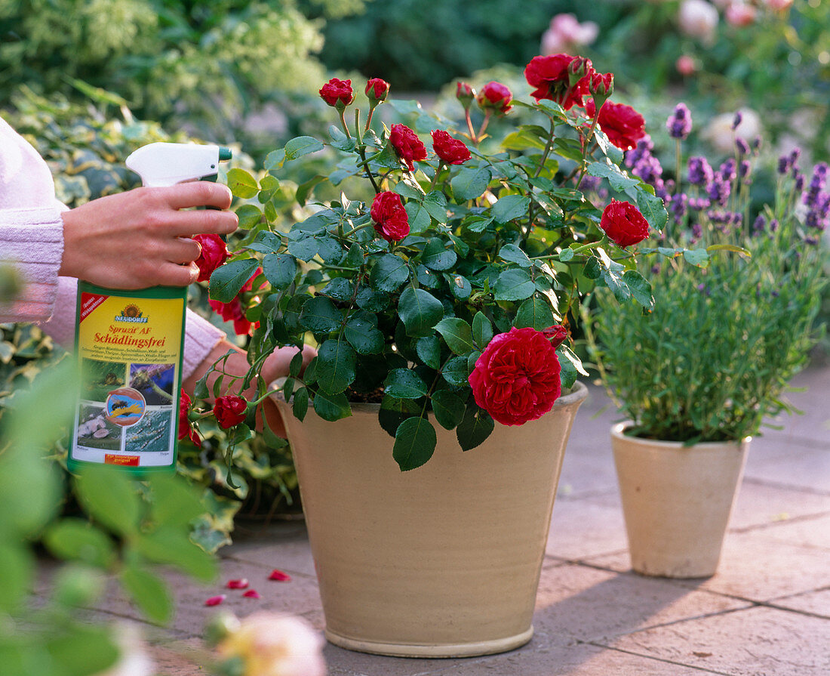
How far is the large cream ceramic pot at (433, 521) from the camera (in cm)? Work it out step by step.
Opposite edges: (276, 397), (585, 397)
Physical size ≈ 27.0 cm
Size in pixels = 585 − 276 = 309 px
Focal length ≈ 2120 px
Depth = focal length × physical size ÷ size in pixels = 2120 × 27.0 ÷ 309 = 185.2 cm
